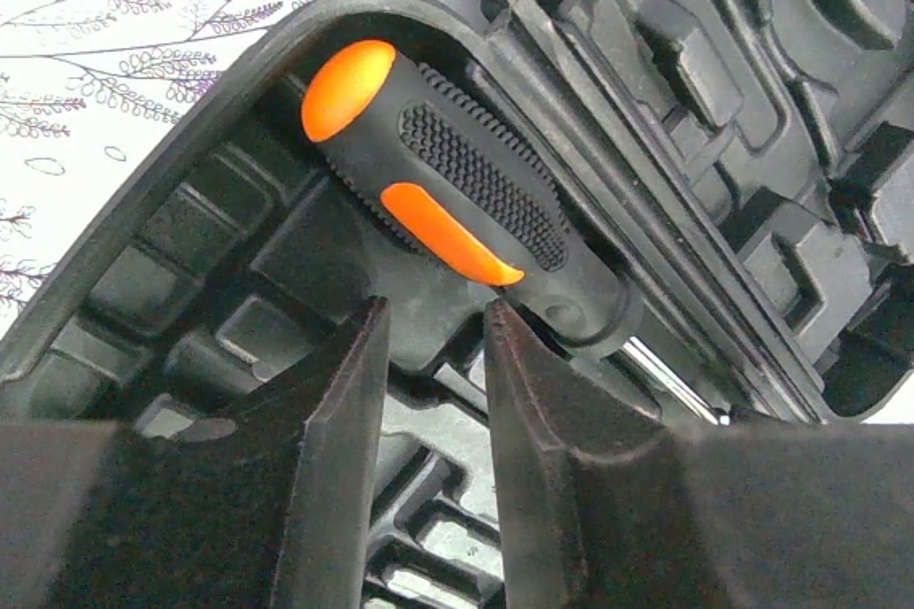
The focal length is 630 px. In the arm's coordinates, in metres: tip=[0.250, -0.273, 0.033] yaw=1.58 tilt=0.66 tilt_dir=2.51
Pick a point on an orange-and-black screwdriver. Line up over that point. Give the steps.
Orange-and-black screwdriver: at (432, 161)
Going straight down, the gripper lands at: (425, 301)
Gap right in the picture ~ -0.008 m
Gap up in the picture ~ 0.040 m
Picture right, in the arm's axes = (cos(yaw), sin(yaw)) = (cos(1.58), sin(1.58)) = (-0.009, 1.000)
Picture up, in the arm's axes = (-sin(yaw), cos(yaw)) = (-1.000, -0.009)
Move = gap right * picture right + gap up * picture up = -0.008 * (-0.009, 1.000) + 0.040 * (-1.000, -0.009) = (-0.040, -0.008) m
Goal = tip + move = (0.250, -0.273) + (-0.040, -0.008) = (0.210, -0.281) m
Distance to move = sqrt((-0.040)**2 + (-0.008)**2) = 0.041 m
Lined up before the move (within 0.02 m)? 0.041 >= 0.02, so no
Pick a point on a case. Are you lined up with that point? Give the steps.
Case: at (664, 105)
Going straight down, the gripper lands at: (425, 301)
Gap right in the picture ~ 0.070 m
Gap up in the picture ~ 0.042 m
Picture right, in the arm's axes = (cos(yaw), sin(yaw)) = (cos(1.58), sin(1.58)) = (-0.009, 1.000)
Picture up, in the arm's axes = (-sin(yaw), cos(yaw)) = (-1.000, -0.009)
Move = gap right * picture right + gap up * picture up = 0.070 * (-0.009, 1.000) + 0.042 * (-1.000, -0.009) = (-0.043, 0.070) m
Goal = tip + move = (0.250, -0.273) + (-0.043, 0.070) = (0.207, -0.203) m
Distance to move = sqrt((-0.043)**2 + 0.070**2) = 0.082 m
Lined up (within 0.02 m)? 0.082 >= 0.02, so no
